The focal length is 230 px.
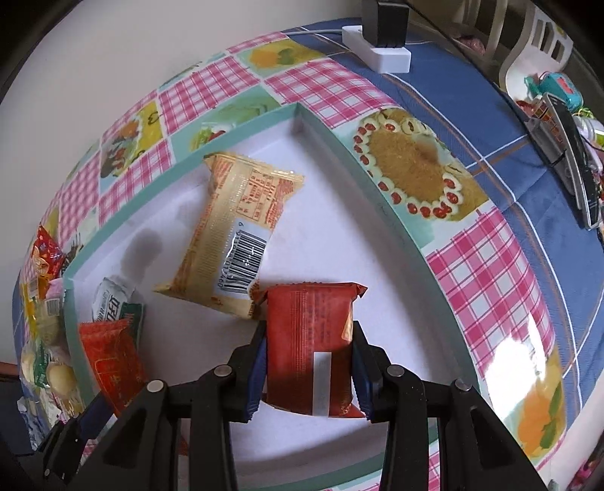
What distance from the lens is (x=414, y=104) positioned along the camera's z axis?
0.548ft

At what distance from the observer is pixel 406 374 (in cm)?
7.2

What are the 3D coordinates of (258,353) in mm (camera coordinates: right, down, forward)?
(-19, 36, 89)

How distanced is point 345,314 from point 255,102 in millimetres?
217

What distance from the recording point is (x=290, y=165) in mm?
160

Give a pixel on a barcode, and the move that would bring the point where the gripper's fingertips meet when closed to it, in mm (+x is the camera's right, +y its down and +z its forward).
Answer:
[240,235], offset (-34, -52, -17)

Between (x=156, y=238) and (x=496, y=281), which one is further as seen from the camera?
(x=156, y=238)

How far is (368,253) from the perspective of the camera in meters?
0.137

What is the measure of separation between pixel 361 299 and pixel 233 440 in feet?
0.420

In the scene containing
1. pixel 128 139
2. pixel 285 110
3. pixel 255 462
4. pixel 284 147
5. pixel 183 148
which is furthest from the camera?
pixel 128 139

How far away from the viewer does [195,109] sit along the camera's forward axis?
20.2cm

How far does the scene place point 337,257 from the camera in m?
0.139

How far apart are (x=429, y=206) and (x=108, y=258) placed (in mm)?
281

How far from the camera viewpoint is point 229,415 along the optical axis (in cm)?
6.2

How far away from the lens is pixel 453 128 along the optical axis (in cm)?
15.5

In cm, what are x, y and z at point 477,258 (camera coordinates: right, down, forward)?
(11.4, -0.5, 12.4)

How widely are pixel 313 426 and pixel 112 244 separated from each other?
0.744 ft

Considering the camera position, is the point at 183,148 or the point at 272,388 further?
the point at 183,148
